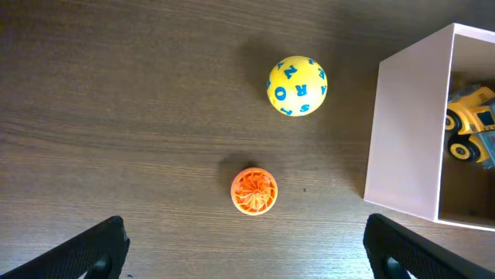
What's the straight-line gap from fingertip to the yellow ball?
18.6 cm
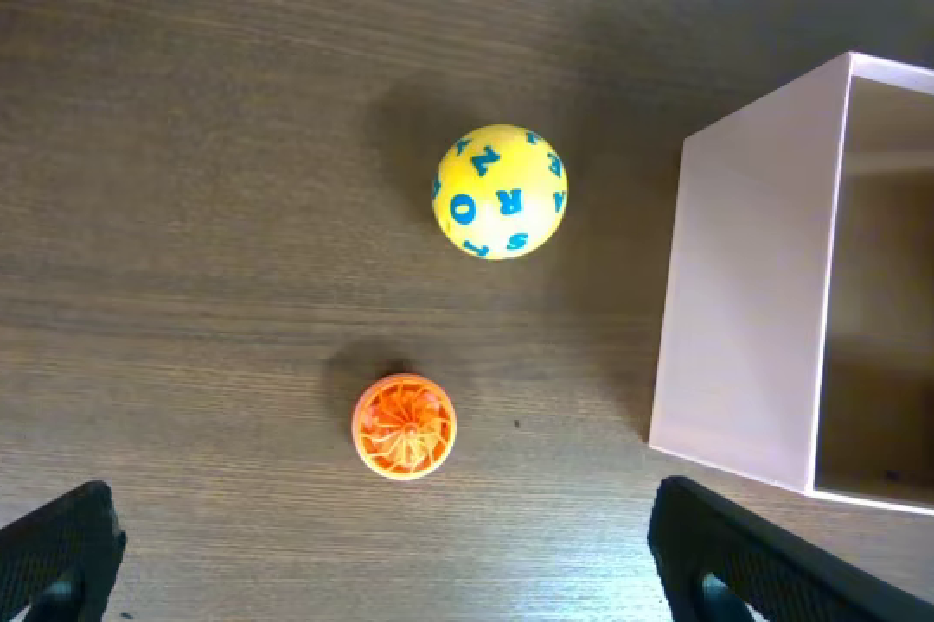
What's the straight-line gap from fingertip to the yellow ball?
18.7 cm
